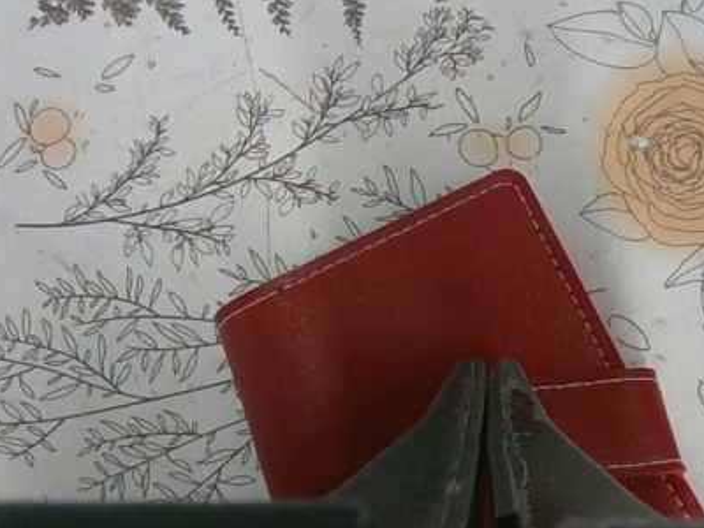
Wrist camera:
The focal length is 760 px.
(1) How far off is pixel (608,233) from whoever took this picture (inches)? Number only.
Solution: 6.5
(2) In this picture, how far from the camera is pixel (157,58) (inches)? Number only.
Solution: 7.8
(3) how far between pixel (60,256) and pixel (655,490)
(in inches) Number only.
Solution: 5.7
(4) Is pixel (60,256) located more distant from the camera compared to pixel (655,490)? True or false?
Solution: True.
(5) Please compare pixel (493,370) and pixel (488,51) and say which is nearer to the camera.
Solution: pixel (493,370)
